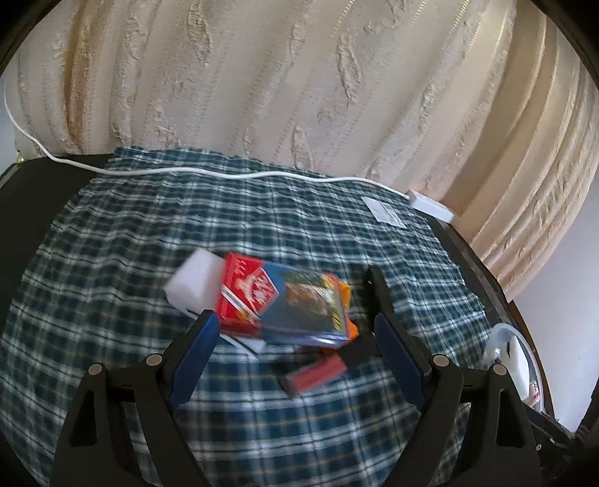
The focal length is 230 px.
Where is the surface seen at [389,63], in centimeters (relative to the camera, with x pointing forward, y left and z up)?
(26.4, -15.9, 31.3)

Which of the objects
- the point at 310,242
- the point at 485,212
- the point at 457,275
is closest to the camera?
the point at 310,242

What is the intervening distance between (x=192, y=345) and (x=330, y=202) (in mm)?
331

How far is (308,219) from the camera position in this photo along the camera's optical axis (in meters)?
0.32

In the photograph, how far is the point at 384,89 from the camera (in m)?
0.30

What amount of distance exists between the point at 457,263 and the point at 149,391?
502mm

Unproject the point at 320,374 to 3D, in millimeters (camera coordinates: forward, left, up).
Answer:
(153, -19, -92)

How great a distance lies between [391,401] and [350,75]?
44.4 cm

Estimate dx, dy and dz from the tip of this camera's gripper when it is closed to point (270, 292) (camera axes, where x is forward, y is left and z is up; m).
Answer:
(0.022, 0.017, 0.007)

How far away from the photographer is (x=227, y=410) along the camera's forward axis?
0.13m

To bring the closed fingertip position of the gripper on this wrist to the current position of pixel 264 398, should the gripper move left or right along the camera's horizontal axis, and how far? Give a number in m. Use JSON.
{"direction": "left", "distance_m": 0.022}

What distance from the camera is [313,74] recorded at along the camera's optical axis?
29.1 cm

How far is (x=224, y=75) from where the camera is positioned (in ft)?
0.85

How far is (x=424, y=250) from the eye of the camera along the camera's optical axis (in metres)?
0.37

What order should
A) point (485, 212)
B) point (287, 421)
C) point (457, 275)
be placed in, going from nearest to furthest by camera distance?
point (287, 421)
point (457, 275)
point (485, 212)

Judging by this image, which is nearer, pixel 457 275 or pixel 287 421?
pixel 287 421

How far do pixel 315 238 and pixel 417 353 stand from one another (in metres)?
0.23

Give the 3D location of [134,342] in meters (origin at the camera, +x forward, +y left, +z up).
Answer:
(0.134, 0.123, -0.070)

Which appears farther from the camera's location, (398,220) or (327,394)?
(398,220)

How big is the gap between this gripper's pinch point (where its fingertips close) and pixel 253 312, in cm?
2.7

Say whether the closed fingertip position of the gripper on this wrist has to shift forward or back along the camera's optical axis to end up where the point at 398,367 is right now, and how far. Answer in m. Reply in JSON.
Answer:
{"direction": "back", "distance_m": 0.053}

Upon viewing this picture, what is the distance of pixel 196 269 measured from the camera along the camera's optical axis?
166 millimetres

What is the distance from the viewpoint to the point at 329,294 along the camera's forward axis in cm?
16.9

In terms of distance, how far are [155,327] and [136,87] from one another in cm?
36.7

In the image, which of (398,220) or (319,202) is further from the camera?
(398,220)

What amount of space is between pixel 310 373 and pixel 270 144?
1.202ft

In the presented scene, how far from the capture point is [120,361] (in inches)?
4.64
